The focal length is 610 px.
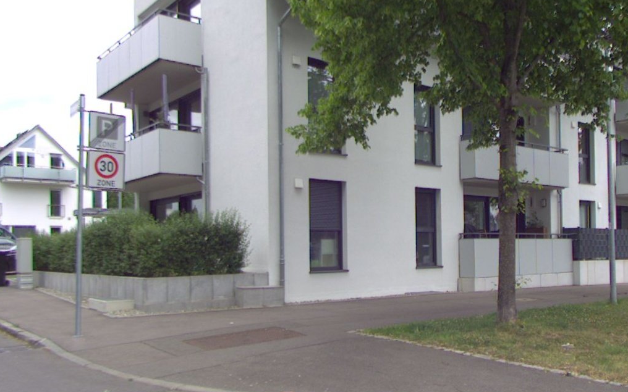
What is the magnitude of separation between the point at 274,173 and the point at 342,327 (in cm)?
523

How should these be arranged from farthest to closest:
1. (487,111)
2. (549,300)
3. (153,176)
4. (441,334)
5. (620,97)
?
(620,97) → (153,176) → (549,300) → (487,111) → (441,334)

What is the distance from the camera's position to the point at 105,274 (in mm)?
14105

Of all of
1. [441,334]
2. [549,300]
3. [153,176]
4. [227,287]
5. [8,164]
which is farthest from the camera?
[8,164]

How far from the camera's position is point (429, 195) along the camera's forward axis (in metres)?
17.5

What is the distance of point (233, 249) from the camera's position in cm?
1358

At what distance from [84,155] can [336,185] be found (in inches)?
267

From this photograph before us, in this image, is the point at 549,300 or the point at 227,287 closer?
the point at 227,287

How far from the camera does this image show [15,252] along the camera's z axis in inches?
732

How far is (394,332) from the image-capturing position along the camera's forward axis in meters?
9.22

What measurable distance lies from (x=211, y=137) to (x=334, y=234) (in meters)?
4.07

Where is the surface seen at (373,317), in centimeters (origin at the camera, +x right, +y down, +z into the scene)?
(110, 215, 1112)

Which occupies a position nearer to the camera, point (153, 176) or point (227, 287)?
point (227, 287)

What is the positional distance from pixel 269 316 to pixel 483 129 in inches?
213

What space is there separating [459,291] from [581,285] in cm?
494

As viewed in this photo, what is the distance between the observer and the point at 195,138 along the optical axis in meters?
16.6

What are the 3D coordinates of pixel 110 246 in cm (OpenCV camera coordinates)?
(-451, 110, 1395)

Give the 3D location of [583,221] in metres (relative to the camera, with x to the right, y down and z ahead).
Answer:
(10.03, 0.90, 22.23)

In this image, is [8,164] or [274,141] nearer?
[274,141]

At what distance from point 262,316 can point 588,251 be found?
45.2 feet

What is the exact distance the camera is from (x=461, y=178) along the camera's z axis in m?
18.0

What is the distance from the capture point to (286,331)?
31.4 feet

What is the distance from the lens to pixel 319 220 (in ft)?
49.0
